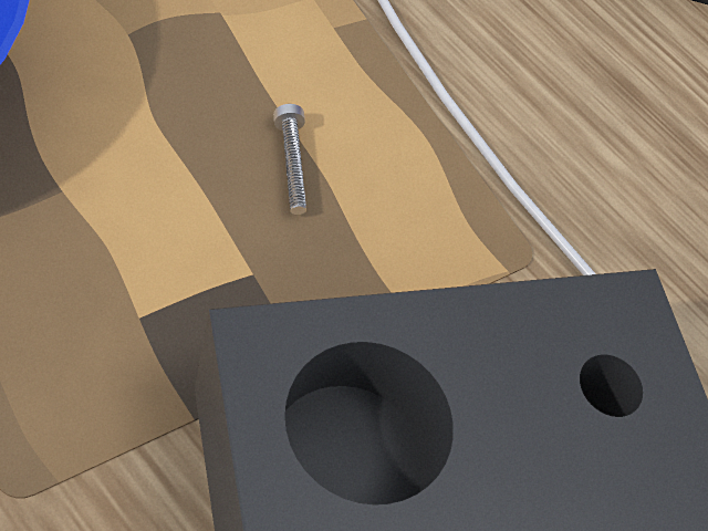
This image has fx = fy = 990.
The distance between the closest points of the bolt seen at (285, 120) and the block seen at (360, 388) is 6.0 cm.
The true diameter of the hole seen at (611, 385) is 1.9 cm.
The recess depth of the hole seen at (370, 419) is 3.0 cm.
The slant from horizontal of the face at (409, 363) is 89°.
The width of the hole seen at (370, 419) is 4.5 cm.
